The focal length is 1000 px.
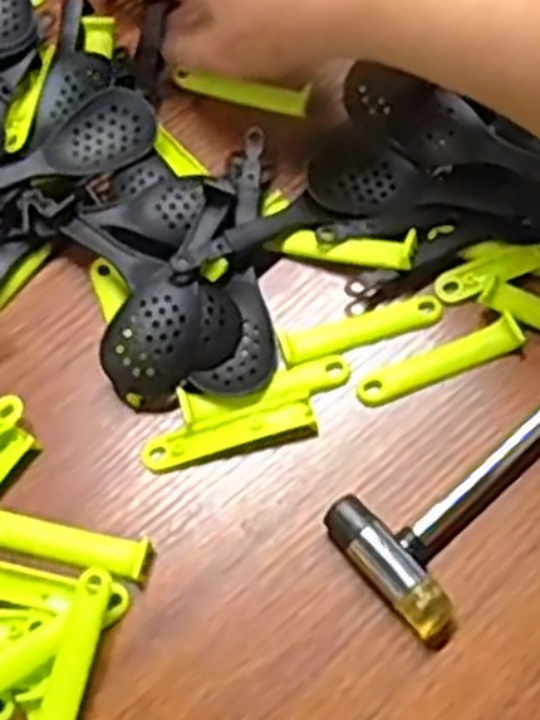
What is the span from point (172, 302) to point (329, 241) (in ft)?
0.263

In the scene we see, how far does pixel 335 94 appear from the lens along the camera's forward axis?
502mm

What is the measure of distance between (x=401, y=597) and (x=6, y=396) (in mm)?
187

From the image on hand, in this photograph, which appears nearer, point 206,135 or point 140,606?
point 140,606

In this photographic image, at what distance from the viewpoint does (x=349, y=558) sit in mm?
417

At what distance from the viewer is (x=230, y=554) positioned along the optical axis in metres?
0.422

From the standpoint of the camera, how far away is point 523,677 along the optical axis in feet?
1.316

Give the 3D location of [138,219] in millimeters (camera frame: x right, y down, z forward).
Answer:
(-62, -67, 471)

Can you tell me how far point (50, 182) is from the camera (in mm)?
480

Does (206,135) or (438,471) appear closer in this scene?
(438,471)

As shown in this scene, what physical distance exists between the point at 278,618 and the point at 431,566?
66 millimetres

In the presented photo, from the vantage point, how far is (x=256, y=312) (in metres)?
0.463

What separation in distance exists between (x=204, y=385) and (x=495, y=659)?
163 millimetres

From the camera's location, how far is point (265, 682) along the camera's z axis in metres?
0.405

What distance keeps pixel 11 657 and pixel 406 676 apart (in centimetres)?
15.3

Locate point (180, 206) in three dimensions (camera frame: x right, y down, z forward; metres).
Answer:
(-0.043, -0.073, 0.472)

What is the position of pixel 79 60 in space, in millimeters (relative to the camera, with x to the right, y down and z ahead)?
(-101, -158, 520)

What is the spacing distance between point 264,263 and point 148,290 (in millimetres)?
63

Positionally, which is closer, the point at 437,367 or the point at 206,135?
the point at 437,367

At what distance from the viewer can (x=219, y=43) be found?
44.6 centimetres

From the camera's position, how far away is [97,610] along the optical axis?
1.341 feet

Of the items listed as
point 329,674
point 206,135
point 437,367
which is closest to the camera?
point 329,674

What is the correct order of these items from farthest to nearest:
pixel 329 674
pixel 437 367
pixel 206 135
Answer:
pixel 206 135, pixel 437 367, pixel 329 674
